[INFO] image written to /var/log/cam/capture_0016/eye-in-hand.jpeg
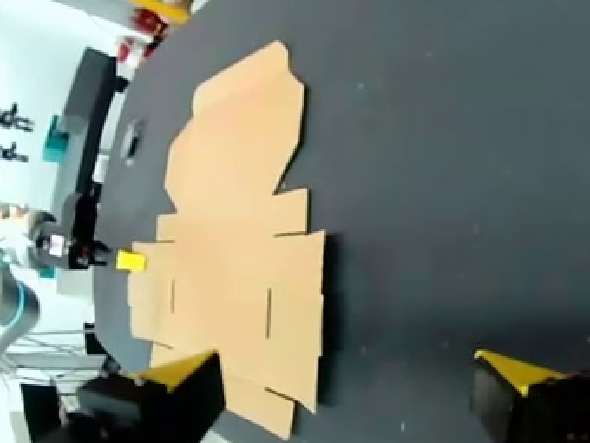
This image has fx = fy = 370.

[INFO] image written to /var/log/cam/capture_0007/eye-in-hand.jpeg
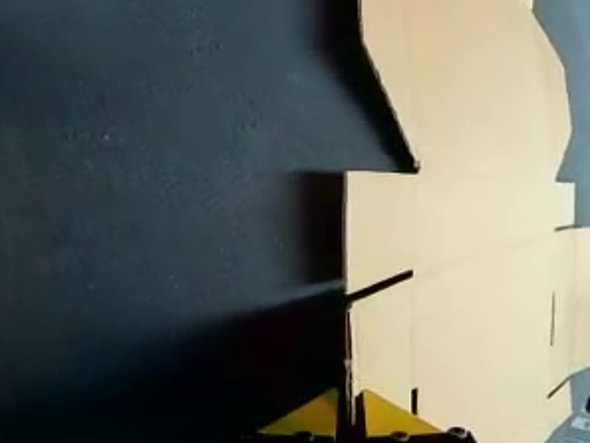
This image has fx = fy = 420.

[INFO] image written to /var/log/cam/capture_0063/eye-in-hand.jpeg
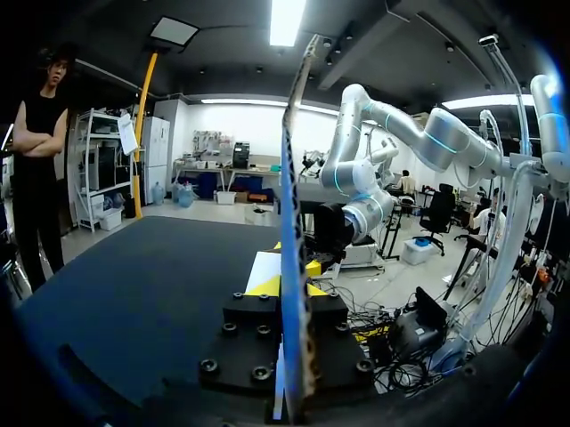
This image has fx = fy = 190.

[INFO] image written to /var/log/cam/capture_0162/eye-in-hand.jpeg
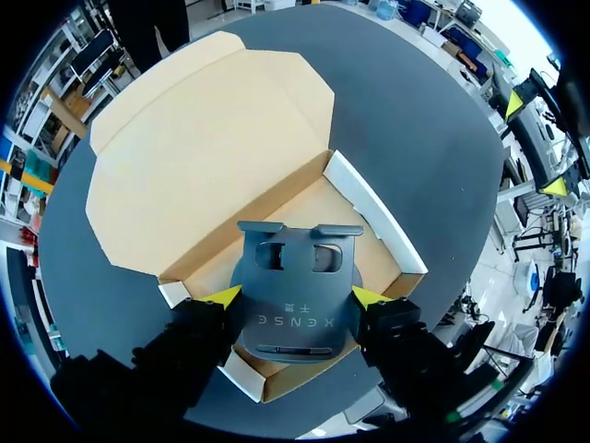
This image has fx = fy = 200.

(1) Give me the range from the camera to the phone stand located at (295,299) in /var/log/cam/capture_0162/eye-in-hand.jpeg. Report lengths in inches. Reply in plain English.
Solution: The depth is 3.5 inches.
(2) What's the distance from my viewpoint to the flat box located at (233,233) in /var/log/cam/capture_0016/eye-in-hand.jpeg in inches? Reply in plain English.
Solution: The camera is 14.8 inches from the flat box located at (233,233) in /var/log/cam/capture_0016/eye-in-hand.jpeg.
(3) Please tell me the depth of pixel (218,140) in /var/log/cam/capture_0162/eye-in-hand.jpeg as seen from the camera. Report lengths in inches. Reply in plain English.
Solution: Looks like 5.2 inches.
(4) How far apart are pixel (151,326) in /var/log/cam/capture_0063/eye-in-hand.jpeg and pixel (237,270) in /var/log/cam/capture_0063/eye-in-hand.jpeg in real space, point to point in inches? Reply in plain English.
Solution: approx 9.7 inches
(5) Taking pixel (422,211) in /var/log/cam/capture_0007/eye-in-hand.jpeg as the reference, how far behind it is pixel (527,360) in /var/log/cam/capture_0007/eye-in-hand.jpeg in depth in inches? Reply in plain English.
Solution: Depth difference is 2.9 inches.
